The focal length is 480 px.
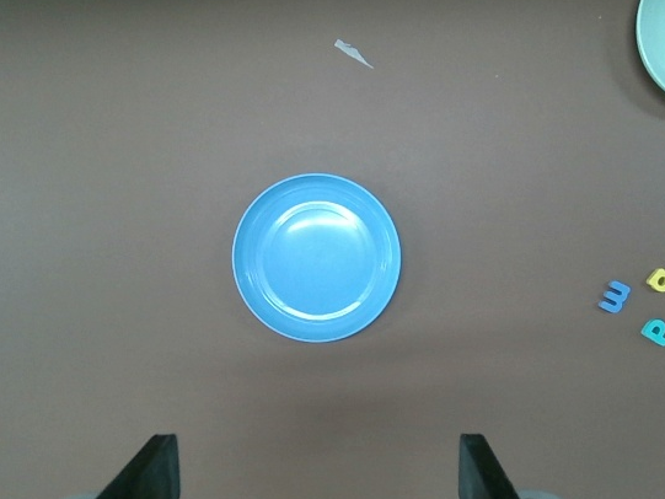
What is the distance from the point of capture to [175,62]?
1.939 feet

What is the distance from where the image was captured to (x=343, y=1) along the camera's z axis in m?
0.577

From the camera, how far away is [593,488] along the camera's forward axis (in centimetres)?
56.9

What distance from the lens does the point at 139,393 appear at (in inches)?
23.74

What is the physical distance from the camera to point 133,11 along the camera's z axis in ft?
1.945

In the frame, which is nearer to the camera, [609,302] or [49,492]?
[609,302]

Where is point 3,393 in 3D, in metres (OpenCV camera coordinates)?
(-0.421, 0.185, 0.615)

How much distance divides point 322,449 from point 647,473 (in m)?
0.406

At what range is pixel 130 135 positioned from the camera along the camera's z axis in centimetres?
59.6

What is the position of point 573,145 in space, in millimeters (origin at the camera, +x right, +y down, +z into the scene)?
(290, -125, 562)

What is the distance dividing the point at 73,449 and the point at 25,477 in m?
0.074

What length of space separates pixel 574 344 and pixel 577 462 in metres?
0.149

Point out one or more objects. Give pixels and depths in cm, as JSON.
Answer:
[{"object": "blue plate", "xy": [317, 257], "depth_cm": 57.6}]

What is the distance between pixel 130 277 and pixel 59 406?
0.630 feet

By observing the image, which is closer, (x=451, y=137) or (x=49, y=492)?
(x=451, y=137)

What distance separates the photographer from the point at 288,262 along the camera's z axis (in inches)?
22.75

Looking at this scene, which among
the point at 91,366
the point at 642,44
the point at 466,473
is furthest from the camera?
the point at 91,366

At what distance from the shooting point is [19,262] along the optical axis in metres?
0.609
